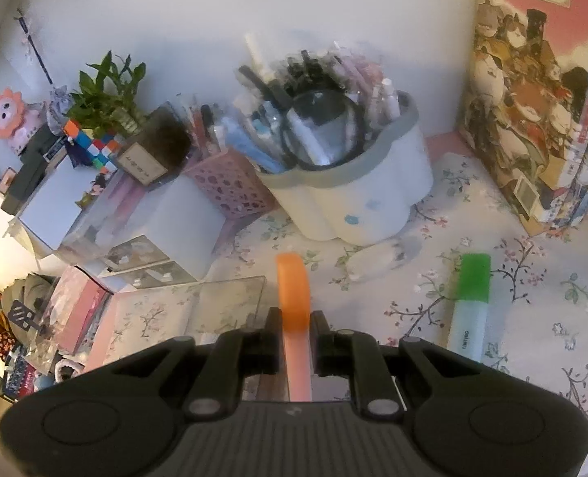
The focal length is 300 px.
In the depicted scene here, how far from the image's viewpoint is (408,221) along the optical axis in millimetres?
257

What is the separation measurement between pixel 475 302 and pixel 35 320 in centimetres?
87.3

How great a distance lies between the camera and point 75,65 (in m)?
0.279

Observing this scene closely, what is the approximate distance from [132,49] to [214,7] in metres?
0.116

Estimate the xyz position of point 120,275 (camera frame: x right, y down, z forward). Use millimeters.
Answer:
(-253, 52, 390)

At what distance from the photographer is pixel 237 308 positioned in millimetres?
293

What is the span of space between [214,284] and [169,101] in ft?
0.767

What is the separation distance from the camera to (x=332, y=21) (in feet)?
0.790

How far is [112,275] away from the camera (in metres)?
0.421

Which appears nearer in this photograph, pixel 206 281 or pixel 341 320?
pixel 341 320

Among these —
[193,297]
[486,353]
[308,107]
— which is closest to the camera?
[486,353]

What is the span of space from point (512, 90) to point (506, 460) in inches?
9.81

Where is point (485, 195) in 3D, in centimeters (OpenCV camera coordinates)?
(16.0, -3.7, 21.6)

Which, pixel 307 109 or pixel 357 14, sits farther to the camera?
pixel 357 14

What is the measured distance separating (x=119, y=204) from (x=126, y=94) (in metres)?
0.138

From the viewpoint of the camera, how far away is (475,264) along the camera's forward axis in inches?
7.37

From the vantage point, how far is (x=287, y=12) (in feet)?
0.784

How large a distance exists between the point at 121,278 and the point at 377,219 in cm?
40.7

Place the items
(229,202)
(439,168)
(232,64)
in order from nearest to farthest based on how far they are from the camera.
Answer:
(439,168) → (232,64) → (229,202)

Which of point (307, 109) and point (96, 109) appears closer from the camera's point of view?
point (307, 109)

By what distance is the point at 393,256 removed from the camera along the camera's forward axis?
23.3 cm

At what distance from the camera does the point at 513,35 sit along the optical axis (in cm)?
14.6

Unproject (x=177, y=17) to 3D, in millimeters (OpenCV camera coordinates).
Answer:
(-126, -242, 249)
